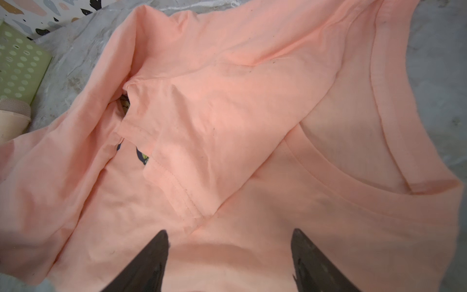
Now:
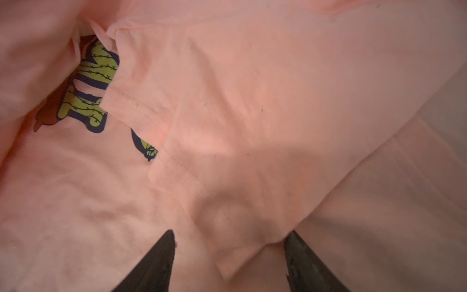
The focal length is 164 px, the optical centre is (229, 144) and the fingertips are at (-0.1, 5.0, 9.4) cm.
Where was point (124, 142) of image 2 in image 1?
[132, 155]
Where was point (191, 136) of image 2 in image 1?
[167, 147]
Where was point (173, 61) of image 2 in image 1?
[163, 101]
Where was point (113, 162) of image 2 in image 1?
[124, 169]
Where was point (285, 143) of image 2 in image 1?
[226, 149]
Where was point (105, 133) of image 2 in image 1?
[121, 150]
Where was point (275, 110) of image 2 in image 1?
[222, 129]
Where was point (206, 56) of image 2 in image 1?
[183, 96]
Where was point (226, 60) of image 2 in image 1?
[194, 98]
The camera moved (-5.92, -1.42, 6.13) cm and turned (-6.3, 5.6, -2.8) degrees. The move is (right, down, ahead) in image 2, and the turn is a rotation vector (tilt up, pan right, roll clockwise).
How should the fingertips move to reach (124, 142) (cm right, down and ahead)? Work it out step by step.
In image 1: (132, 155)
Lens distortion: small, but non-square pixels can throw off triangulation
Estimated depth ≈ 14.3 cm
Right of the camera = (x - centre x) × depth / focal length = (124 - 229) × 14.3 / 164 = -9.2 cm
Down from the camera = (y - centre y) × depth / focal length = (142 - 144) × 14.3 / 164 = -0.2 cm
From the fingertips = (right, down, depth) - fingertips = (-9.2, -0.2, 14.3) - (-0.1, 5.0, 9.4) = (-9.1, -5.2, 4.9) cm
Would closing now pinch that exact spot? no
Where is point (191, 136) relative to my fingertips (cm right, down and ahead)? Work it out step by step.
In image 1: (167, 147)
Lens distortion: small
With the camera's turn undone = (167, 147) rotated by (6.3, -5.6, 2.8) degrees = (148, 125)
Parallax in x = 148 - 191 = -43 px
Pixels from centre = 148 - 229 = -81 px
Depth = (focal length × move right - pixels from centre × move ahead) / parallax = (164 × (-5.92) - (-81) × 6.13) / (-43) = (-970.88 - (-496.53)) / (-43) = -474.35 / (-43) = 11.0 cm
Right of the camera = (x - centre x) × depth / focal length = (191 - 229) × 11.0 / 164 = -2.5 cm
Down from the camera = (y - centre y) × depth / focal length = (136 - 144) × 11.0 / 164 = -0.5 cm
From the fingertips = (right, down, depth) - fingertips = (-2.5, -0.5, 11.0) - (-0.1, 5.0, 9.4) = (-2.4, -5.5, 1.6) cm
Would closing now pinch that exact spot? no
